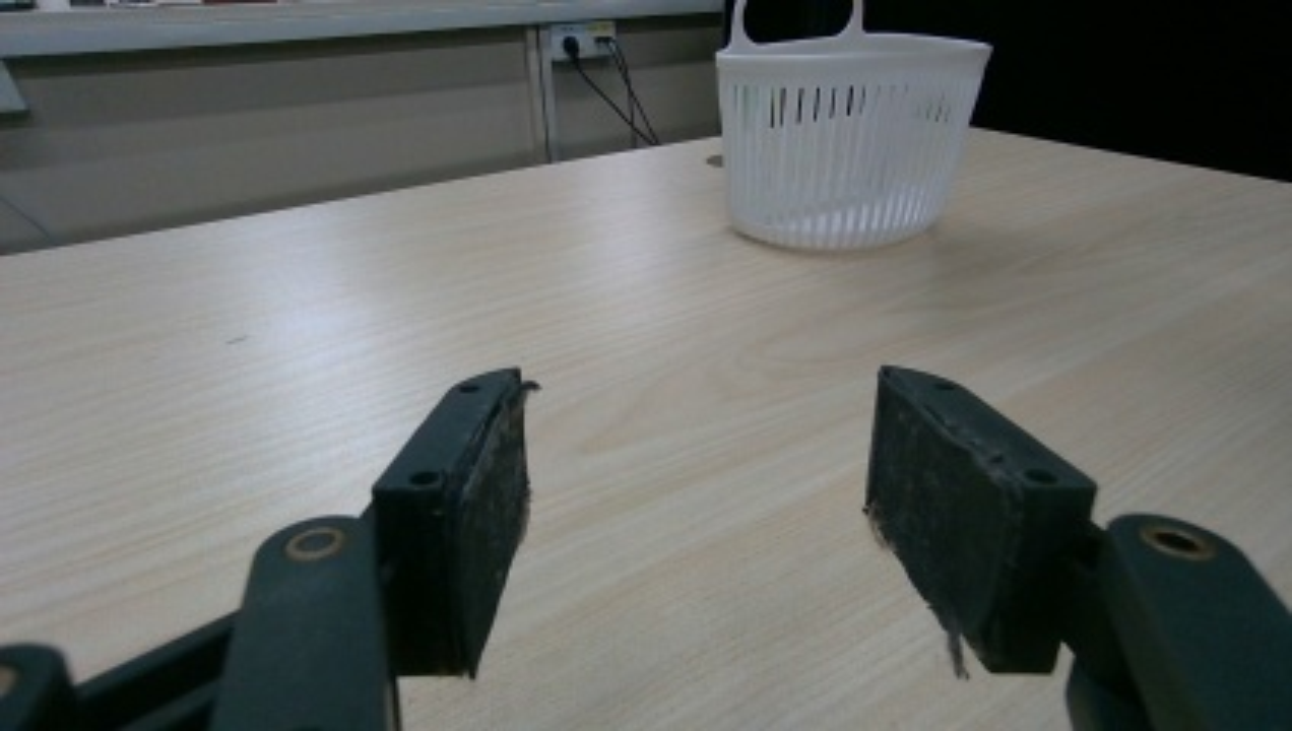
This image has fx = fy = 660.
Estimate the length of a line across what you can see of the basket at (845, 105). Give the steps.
Real size ≈ 12.9 cm
Opposite edges: (719, 94), (956, 163)
Size in pixels = √((956 - 719)² + (163 - 94)²) = 247 px
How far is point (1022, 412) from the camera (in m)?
0.23
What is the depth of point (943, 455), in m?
0.08
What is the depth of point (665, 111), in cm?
184.4
